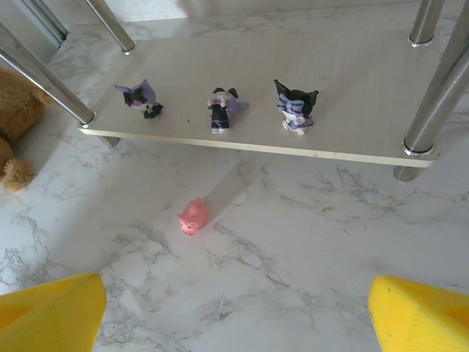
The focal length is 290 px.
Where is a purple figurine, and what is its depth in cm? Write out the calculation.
Location: (141, 97)
Edge pixels: (129, 106), (153, 90)
Size in pixels = √((153 − 129)² + (106 − 90)²) = 29 px
True size ≈ 3.9 cm
Depth = focal length × true size ÷ size in pixels = 290 × 3.9 ÷ 29 = 39.0 cm
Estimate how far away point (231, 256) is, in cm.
36.7
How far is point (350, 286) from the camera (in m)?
0.32
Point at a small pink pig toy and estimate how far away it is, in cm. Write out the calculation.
Location: (193, 218)
Edge pixels: (182, 228), (204, 205)
Size in pixels = √((204 − 182)² + (228 − 205)²) = 32 px
True size ≈ 4.2 cm
Depth = focal length × true size ÷ size in pixels = 290 × 4.2 ÷ 32 = 38.1 cm
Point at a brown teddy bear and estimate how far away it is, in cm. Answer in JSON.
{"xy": [23, 102], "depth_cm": 54.1}
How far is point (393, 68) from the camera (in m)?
0.35
